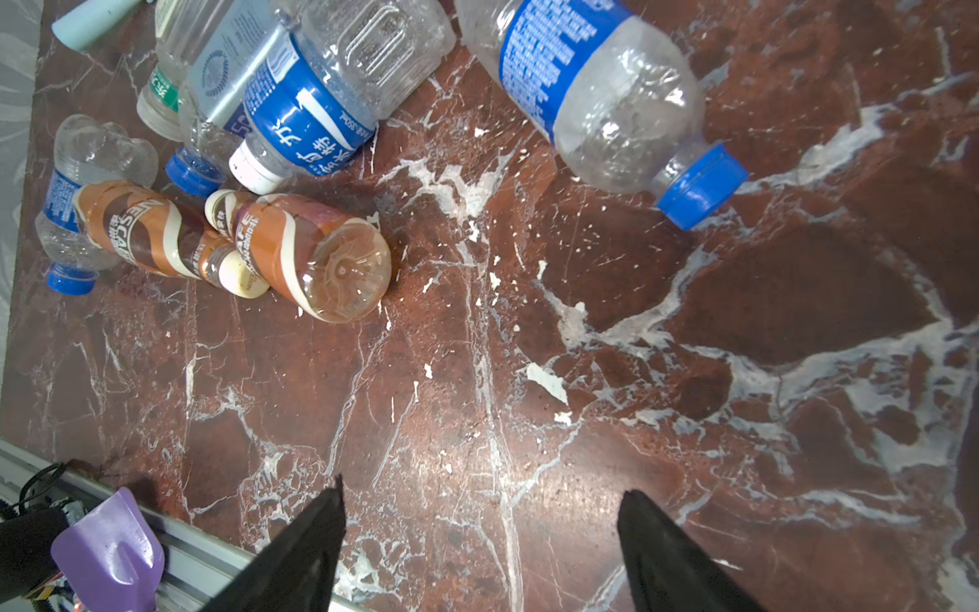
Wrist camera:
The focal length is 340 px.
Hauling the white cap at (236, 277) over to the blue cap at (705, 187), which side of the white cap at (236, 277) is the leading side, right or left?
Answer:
right
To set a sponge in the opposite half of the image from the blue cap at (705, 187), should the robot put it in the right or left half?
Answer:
left
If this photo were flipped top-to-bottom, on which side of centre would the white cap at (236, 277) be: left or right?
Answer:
left
